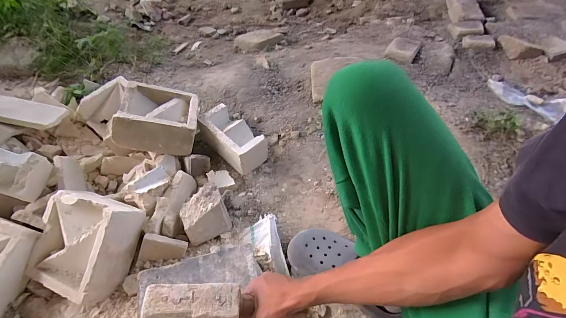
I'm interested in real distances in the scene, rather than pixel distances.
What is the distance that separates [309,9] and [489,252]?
1751 millimetres

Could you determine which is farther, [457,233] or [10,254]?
[10,254]

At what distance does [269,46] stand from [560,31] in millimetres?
1158

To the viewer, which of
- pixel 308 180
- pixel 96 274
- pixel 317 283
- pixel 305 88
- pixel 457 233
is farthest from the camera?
pixel 305 88

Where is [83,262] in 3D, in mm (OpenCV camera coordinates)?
(-439, 228, 632)

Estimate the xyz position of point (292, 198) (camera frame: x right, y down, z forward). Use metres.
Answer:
(0.025, 0.108, 0.790)

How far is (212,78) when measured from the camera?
1.091m

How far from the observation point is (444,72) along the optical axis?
1.007 m

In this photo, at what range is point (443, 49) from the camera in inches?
41.30

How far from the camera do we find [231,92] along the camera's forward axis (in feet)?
3.291

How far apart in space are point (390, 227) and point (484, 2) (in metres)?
1.397

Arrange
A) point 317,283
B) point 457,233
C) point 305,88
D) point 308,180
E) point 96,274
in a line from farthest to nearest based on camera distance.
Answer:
point 305,88
point 308,180
point 96,274
point 317,283
point 457,233

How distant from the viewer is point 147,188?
0.685 m

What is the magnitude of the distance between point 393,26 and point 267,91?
0.650m

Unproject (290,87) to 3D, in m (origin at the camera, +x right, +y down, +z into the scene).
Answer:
(0.029, -0.260, 1.044)

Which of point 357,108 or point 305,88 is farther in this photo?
point 305,88

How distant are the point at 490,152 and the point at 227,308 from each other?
81.4 centimetres

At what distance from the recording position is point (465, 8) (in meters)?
1.224

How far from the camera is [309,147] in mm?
879

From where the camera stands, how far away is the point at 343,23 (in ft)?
4.997

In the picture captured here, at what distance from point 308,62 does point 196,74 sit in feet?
1.430

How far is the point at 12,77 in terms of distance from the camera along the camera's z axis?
3.497ft

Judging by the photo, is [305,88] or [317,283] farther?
[305,88]
